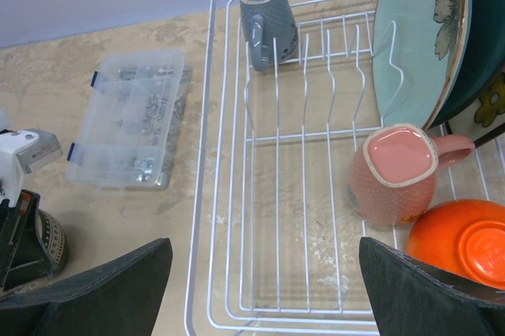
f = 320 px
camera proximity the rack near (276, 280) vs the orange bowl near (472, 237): the orange bowl
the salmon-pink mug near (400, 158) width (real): 70 mm
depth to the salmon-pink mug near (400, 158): 242 mm
